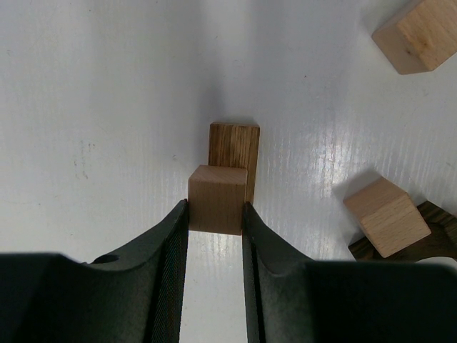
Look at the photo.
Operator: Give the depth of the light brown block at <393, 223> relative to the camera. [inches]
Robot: 6.1 inches.
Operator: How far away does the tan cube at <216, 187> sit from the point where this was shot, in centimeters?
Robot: 14.4 centimeters.
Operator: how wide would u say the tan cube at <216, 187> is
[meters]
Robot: 0.029 meters.
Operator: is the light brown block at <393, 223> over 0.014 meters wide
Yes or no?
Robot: Yes.
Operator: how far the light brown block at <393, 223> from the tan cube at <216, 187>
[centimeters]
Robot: 10.1 centimeters.
